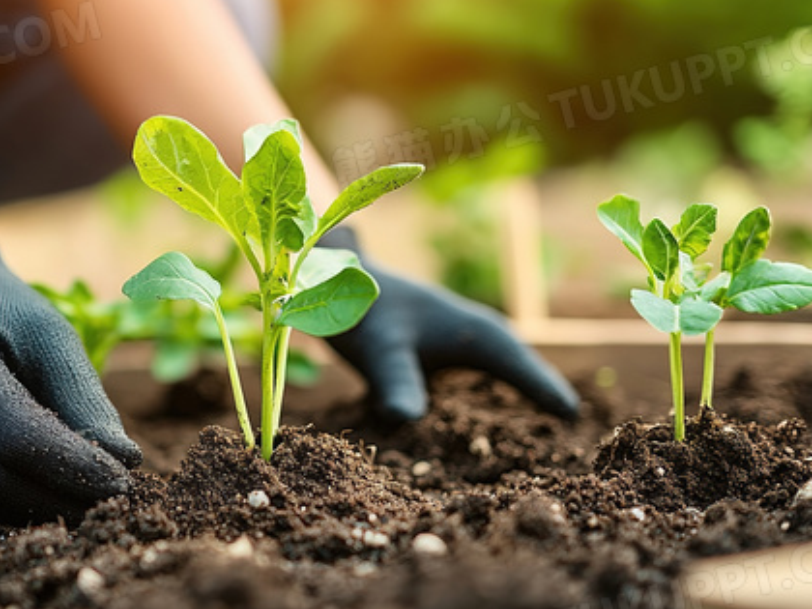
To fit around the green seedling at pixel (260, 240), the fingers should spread 128 millimetres.
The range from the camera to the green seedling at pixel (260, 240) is 567 millimetres.
